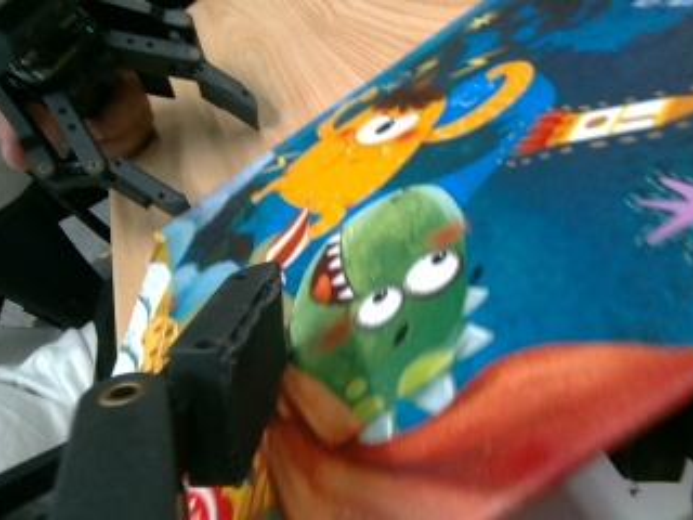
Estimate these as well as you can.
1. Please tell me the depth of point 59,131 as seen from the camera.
250mm
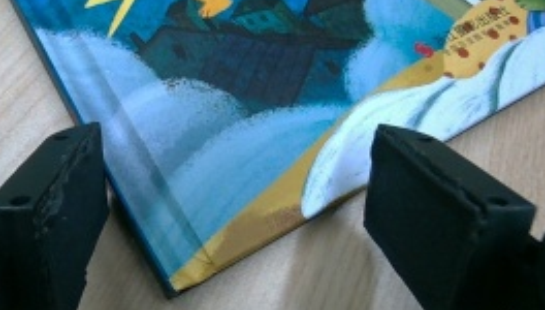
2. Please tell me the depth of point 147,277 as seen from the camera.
98mm
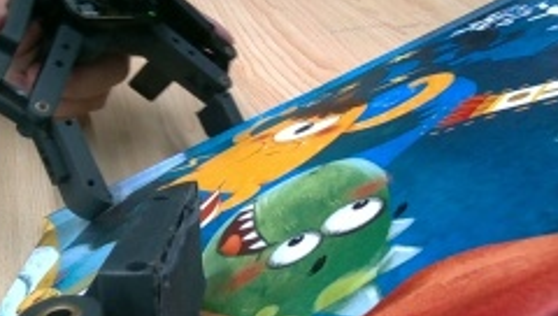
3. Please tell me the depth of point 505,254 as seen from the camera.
75mm
